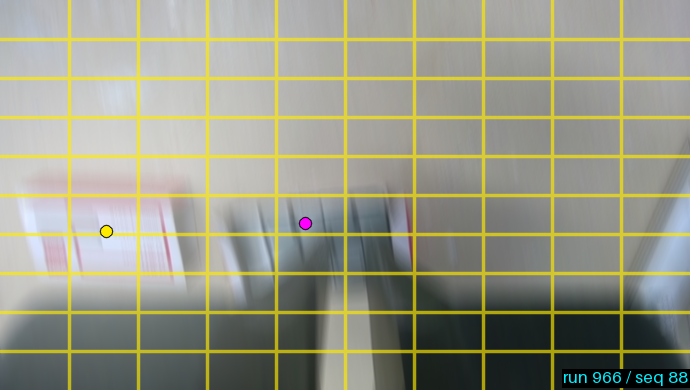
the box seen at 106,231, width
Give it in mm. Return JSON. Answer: {"estimate_mm": 40}
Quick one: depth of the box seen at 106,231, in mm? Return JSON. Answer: {"estimate_mm": 150}
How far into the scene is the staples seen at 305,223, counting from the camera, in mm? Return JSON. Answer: {"estimate_mm": 153}
